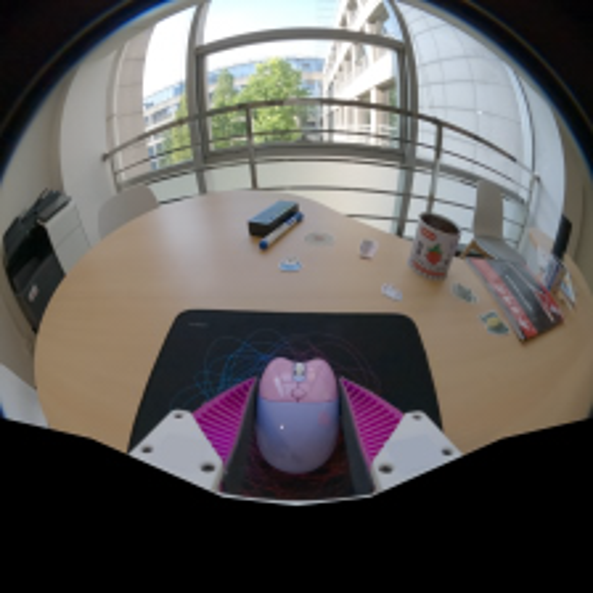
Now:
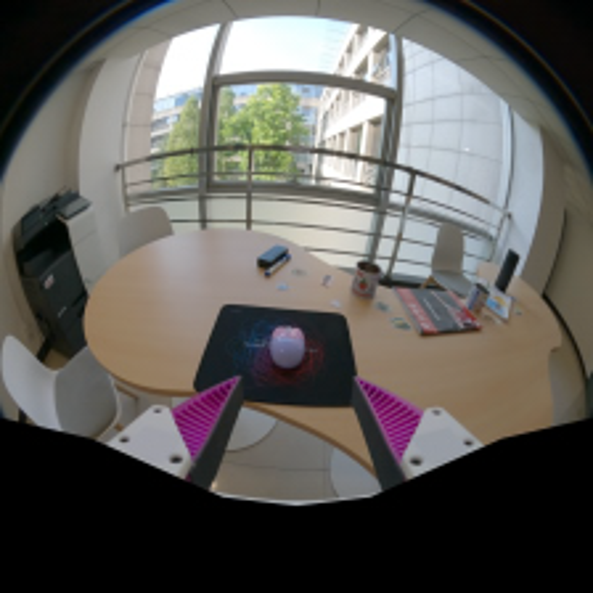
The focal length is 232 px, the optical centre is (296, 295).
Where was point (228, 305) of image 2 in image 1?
[189, 313]
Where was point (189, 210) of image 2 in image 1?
[186, 185]
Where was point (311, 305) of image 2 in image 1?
[345, 300]
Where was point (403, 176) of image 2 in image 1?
[429, 127]
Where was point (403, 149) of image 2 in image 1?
[424, 100]
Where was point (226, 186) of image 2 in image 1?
[225, 154]
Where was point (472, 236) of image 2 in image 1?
[505, 198]
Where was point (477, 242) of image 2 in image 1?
[510, 204]
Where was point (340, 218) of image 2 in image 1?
[362, 177]
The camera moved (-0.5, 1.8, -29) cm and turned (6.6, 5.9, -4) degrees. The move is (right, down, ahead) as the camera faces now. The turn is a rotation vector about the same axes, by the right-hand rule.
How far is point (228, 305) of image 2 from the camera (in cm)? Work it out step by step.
In image 1: (189, 313)
Lens distortion: too large to triangulate
Depth by eye ≈ 55.1 cm
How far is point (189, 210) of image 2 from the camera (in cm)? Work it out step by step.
In image 1: (186, 185)
Lens distortion: too large to triangulate
Depth by eye ≈ 182.7 cm
